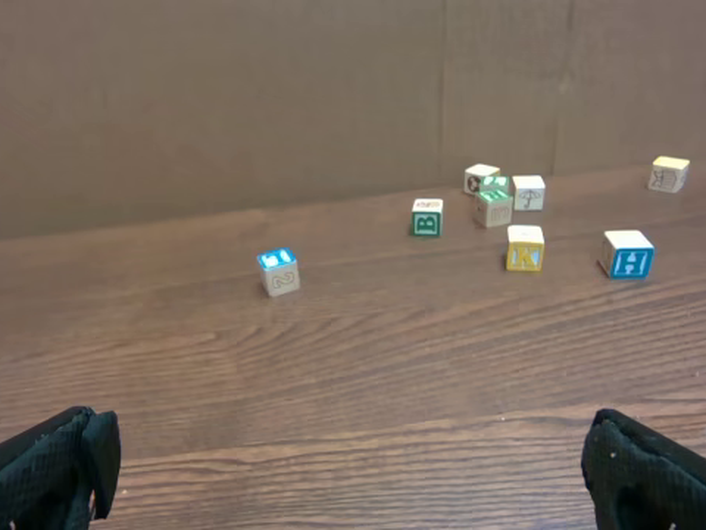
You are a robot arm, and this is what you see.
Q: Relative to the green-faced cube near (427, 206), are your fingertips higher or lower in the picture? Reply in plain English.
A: The fingertips are lower in the picture.
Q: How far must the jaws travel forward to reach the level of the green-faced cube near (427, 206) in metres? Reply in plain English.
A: 0.410 m ahead.
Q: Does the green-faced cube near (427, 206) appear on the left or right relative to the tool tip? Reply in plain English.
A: It's right for the green-faced cube near (427, 206).
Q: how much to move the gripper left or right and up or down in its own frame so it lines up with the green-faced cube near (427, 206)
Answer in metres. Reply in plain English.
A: Move 0.099 m to the right and 0.093 m down.
